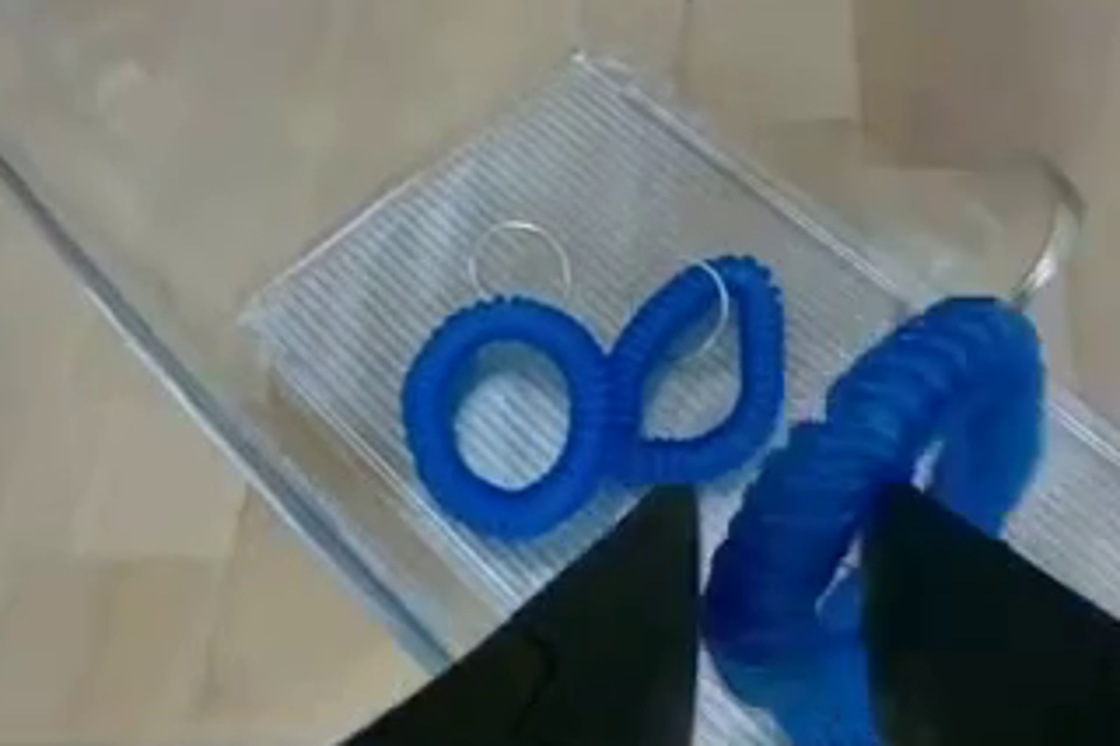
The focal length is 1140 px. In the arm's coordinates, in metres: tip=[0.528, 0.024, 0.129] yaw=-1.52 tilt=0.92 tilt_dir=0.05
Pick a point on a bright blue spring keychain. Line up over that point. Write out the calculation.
Bright blue spring keychain: at (792, 534)
Going straight down, the gripper lands at: (786, 538)
Offset right in the image ≈ 0.000 m
Offset up in the image ≈ 0.000 m
Image right, in the arm's axes = (cos(yaw), sin(yaw)) = (cos(-1.52), sin(-1.52)) = (0.051, -0.999)
Image up, in the arm's axes = (-sin(yaw), cos(yaw)) = (0.999, 0.051)
Move = offset right × image right + offset up × image up = 0.000 × (0.051, -0.999) + 0.000 × (0.999, 0.051) = (0.000, 0.000) m
Target = tip + move = (0.528, 0.024) + (0.000, 0.000) = (0.528, 0.024) m
Length of the move = √(0.000² + 0.000²) = 0.000 m
Lined up already (within 0.02 m)? 0.000 < 0.02, so yes
